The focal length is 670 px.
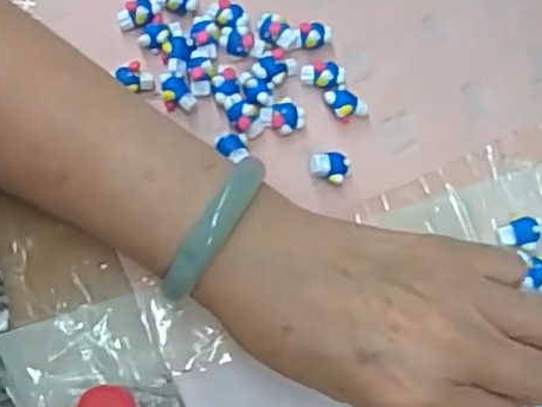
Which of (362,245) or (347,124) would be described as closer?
(362,245)

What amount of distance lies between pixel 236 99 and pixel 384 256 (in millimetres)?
116

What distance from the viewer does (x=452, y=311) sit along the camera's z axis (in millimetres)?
247

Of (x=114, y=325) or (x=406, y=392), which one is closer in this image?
(x=406, y=392)

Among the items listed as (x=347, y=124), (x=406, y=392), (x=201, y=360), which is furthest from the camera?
(x=347, y=124)

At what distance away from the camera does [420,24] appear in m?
0.37

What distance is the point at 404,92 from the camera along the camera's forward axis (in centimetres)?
35.5

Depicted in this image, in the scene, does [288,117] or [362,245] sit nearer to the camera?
[362,245]

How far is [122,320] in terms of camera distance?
0.31 metres

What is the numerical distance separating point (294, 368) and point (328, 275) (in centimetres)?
3.8

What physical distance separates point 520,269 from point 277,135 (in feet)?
0.42

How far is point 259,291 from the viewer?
248 millimetres

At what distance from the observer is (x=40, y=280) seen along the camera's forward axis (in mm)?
309

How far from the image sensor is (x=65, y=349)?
299 millimetres

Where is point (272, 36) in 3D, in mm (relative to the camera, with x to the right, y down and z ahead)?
(0, -83, 343)

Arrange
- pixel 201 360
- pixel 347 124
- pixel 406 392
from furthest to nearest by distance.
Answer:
pixel 347 124
pixel 201 360
pixel 406 392

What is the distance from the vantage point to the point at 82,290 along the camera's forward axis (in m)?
0.31

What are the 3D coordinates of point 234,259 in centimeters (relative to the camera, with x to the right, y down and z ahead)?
(-1.4, 2.1, 25.0)

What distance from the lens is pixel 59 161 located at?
0.25 meters

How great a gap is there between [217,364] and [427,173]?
0.14 metres

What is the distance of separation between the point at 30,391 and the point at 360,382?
0.495 feet

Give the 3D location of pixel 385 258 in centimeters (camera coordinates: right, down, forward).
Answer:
(4.3, 2.1, 25.7)

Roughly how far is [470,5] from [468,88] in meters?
0.05
